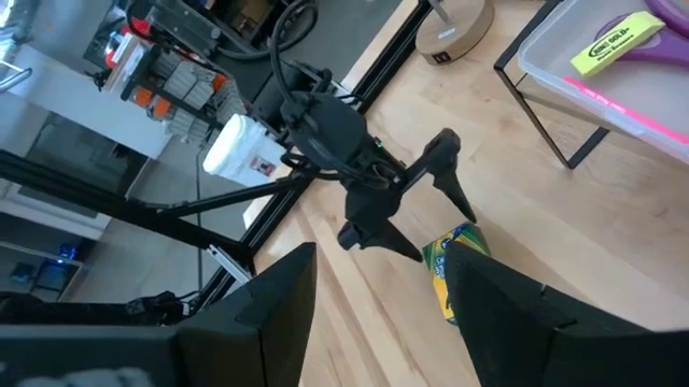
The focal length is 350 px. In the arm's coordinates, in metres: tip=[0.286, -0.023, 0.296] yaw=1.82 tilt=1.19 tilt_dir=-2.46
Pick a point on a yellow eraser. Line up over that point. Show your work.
Yellow eraser: at (642, 25)
Going straight down, the gripper lands at: (633, 376)
Gap right in the image: about 0.116 m
Gap up in the image: about 0.175 m
Image right, in the arm's axes = (cos(yaw), sin(yaw)) = (cos(1.82), sin(1.82)) = (-0.247, 0.969)
Image up, in the arm's axes = (-sin(yaw), cos(yaw)) = (-0.969, -0.247)
Move = gap right * image right + gap up * image up = 0.116 * (-0.247, 0.969) + 0.175 * (-0.969, -0.247) = (-0.198, 0.069) m
Goal = tip + move = (0.286, -0.023) + (-0.198, 0.069) = (0.088, 0.046) m
Distance to move = sqrt((-0.198)^2 + 0.069^2) = 0.210 m
Lined up before the move (within 0.02 m)? 0.210 >= 0.02, so no
